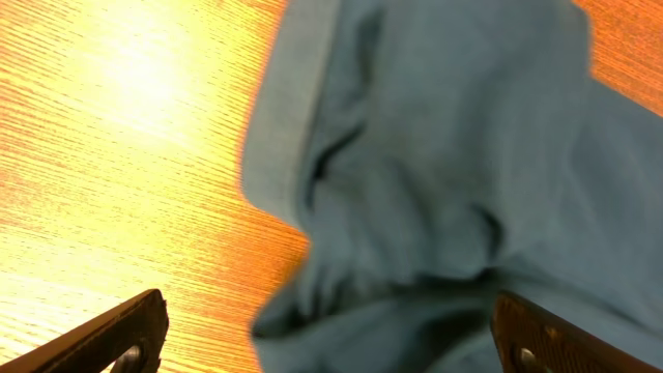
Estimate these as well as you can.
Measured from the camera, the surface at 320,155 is 20.8 centimetres away.
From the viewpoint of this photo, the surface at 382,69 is 20.8 centimetres away.
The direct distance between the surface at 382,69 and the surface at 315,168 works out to 7.4 centimetres.
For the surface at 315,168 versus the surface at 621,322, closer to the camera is the surface at 315,168.
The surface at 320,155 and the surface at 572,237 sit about 18.8 centimetres from each other.
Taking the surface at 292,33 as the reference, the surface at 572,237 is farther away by 3.4 centimetres.
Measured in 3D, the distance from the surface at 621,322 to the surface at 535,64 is 20.1 centimetres.
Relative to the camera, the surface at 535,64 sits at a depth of 22.1 centimetres.
